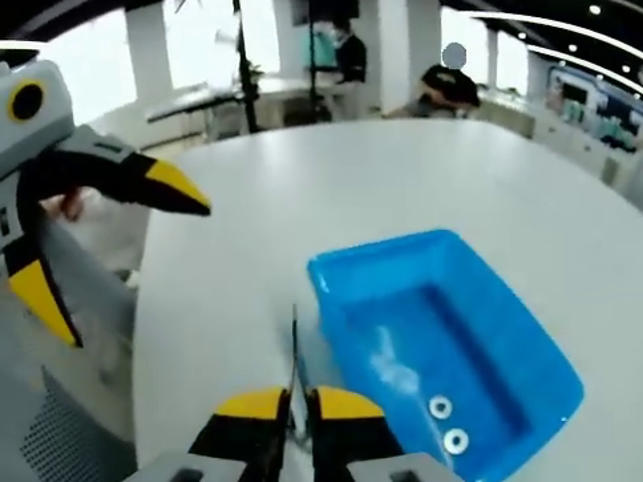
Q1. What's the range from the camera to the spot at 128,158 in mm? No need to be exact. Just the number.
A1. 142

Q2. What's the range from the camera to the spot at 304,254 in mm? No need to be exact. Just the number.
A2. 277

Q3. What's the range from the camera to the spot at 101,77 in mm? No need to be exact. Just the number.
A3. 2539

